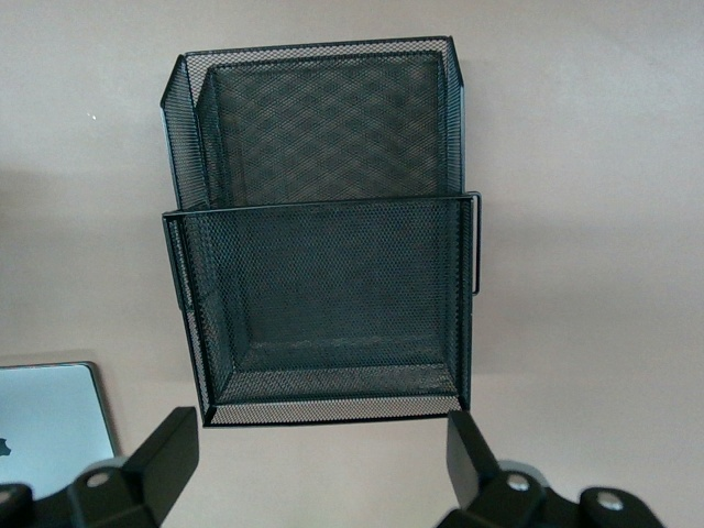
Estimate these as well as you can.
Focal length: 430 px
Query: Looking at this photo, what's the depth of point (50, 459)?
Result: 585 millimetres
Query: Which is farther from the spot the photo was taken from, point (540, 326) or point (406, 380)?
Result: point (540, 326)
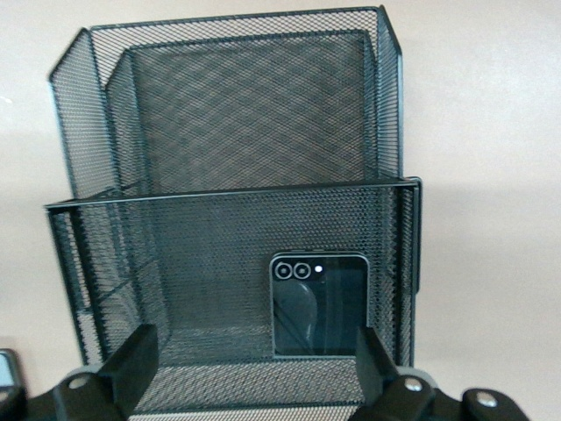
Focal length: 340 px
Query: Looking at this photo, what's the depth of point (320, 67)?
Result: 344 millimetres
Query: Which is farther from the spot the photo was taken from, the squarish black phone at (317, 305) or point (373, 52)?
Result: point (373, 52)
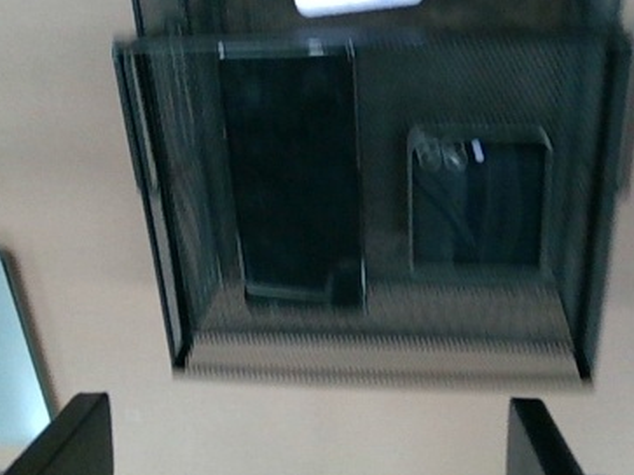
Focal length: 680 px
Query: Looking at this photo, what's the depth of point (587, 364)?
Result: 384 millimetres
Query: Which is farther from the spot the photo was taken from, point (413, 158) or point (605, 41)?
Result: point (413, 158)
